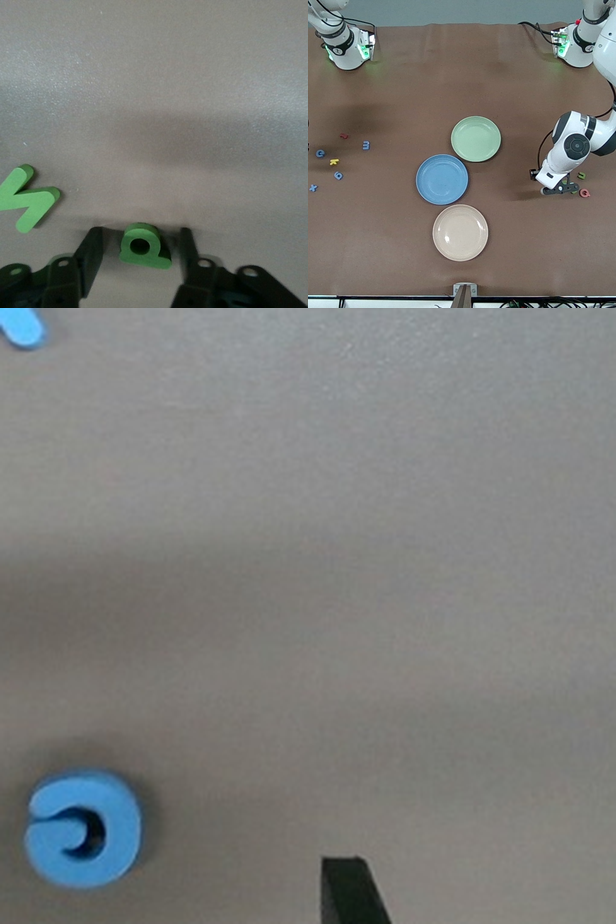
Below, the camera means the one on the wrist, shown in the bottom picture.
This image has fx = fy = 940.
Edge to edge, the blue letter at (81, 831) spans 3 centimeters.
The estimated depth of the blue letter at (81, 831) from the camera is 26 centimeters.
